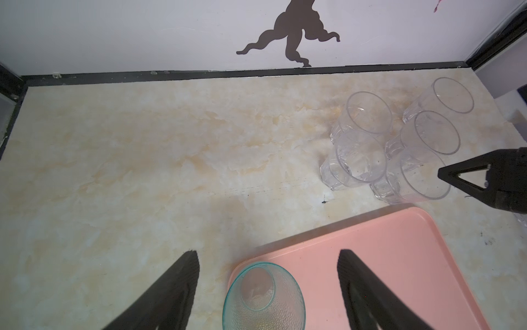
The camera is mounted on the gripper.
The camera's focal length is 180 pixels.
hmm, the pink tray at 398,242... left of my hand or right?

Right

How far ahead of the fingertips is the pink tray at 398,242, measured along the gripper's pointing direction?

Roughly 16.5 centimetres

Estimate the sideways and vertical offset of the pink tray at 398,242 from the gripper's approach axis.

23.6 centimetres right; 18.6 centimetres down

